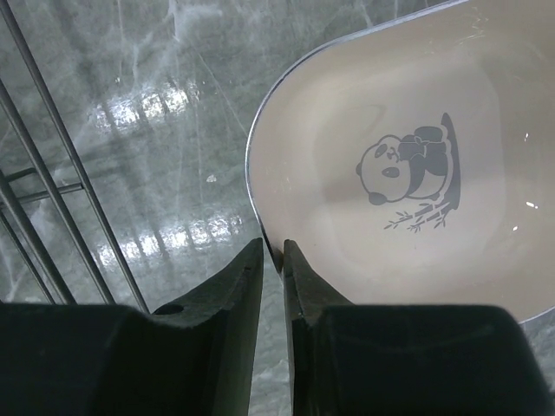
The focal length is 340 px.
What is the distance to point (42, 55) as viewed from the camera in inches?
6.19

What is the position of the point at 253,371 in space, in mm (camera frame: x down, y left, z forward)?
(111, 21, 229)

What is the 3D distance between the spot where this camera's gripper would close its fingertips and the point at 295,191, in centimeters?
3.3

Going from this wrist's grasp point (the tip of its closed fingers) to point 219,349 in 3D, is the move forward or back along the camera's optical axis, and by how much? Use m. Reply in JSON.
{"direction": "back", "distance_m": 0.087}

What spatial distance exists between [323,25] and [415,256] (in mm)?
122

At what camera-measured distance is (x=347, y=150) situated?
0.159 meters

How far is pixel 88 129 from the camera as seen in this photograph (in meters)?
0.170

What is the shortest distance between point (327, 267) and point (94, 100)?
0.144 m

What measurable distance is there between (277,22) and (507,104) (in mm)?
109

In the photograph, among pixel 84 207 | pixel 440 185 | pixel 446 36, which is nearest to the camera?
pixel 446 36

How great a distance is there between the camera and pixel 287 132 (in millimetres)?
157

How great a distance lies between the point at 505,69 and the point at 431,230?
0.079 metres

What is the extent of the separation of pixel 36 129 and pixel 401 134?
17.9cm

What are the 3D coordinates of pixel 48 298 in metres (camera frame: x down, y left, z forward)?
(0.057, 0.146, 0.209)

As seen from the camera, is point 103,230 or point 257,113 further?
point 103,230

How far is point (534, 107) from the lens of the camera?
0.151m

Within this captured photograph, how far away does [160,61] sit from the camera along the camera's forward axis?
15.8 cm

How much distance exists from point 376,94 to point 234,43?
0.068m

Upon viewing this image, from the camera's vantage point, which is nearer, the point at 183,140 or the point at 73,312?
the point at 73,312

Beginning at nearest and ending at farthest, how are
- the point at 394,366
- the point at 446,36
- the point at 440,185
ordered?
the point at 394,366, the point at 446,36, the point at 440,185

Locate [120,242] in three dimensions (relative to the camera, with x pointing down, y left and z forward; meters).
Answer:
(0.021, 0.094, 0.193)

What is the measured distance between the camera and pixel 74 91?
16.3cm

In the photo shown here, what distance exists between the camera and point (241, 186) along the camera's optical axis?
0.180 meters

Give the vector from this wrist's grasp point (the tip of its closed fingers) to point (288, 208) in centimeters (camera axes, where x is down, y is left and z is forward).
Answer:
(-1.7, -0.7, 2.1)

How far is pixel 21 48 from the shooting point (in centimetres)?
15.6

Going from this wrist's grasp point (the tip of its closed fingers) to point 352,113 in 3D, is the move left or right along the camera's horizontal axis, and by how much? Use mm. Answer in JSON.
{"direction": "right", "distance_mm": 36}
